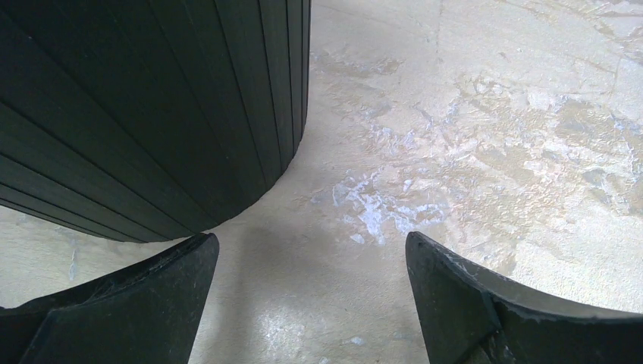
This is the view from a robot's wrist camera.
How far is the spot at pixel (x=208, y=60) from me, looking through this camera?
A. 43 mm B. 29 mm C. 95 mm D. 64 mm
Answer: C. 95 mm
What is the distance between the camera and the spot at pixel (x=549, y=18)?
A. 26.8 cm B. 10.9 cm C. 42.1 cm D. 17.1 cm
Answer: A. 26.8 cm
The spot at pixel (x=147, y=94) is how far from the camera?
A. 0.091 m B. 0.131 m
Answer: A. 0.091 m
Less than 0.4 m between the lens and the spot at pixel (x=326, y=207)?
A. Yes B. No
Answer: A. Yes
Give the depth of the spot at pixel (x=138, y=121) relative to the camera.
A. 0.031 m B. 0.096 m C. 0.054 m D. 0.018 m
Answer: B. 0.096 m
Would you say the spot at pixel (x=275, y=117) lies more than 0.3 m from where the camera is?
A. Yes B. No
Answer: B. No
